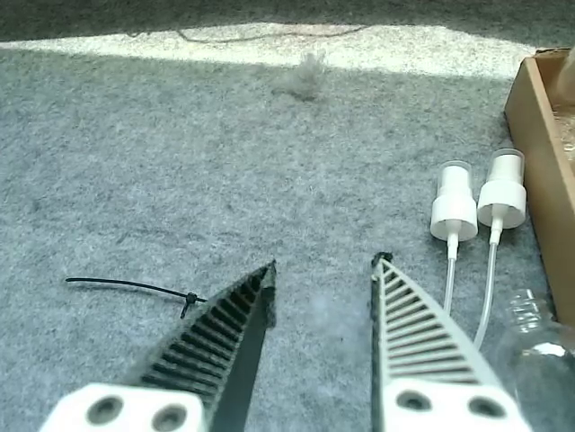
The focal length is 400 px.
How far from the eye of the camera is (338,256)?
8.79 inches

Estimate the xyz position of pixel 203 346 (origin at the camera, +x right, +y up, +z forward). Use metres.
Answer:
(-0.020, -0.032, 0.098)

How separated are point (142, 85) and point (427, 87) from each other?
20.6 centimetres

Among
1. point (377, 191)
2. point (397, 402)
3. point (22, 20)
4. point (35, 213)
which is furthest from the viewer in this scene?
point (22, 20)

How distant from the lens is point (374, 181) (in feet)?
0.80

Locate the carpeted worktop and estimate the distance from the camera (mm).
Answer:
[180, 162], 268 mm

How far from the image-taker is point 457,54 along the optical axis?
0.28 metres

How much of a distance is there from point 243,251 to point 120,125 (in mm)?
139

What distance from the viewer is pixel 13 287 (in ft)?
0.78

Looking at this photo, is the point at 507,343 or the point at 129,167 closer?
the point at 507,343

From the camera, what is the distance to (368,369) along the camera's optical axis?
0.19 meters

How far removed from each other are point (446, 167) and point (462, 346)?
0.506ft

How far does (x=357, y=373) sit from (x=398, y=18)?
0.26 metres

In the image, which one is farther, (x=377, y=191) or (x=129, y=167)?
(x=129, y=167)

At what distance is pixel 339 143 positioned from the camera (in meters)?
0.26

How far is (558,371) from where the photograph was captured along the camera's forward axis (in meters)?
0.18

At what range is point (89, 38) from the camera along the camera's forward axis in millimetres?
342

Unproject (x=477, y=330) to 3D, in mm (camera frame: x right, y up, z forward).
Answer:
(92, -56, 197)
